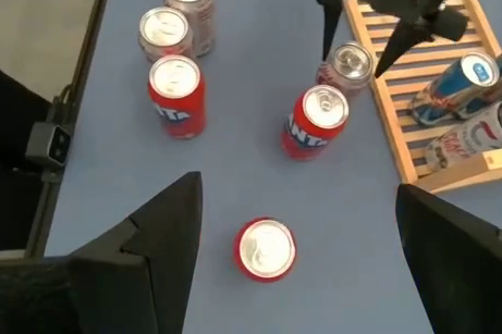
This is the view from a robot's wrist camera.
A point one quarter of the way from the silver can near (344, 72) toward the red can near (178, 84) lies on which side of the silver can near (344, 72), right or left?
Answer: left
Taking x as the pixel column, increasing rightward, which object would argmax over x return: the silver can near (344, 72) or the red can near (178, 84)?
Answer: the silver can
